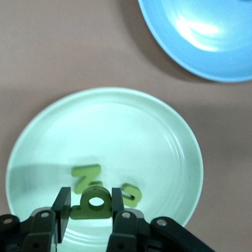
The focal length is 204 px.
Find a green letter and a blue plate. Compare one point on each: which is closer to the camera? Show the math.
Green letter: pixel (86, 210), depth ≈ 14.6 cm
Blue plate: pixel (207, 46), depth ≈ 20.0 cm
Compare the depths: 14.6 < 20.0
Closer: green letter
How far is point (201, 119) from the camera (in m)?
0.223
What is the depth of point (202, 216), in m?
0.256
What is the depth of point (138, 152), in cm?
22.1
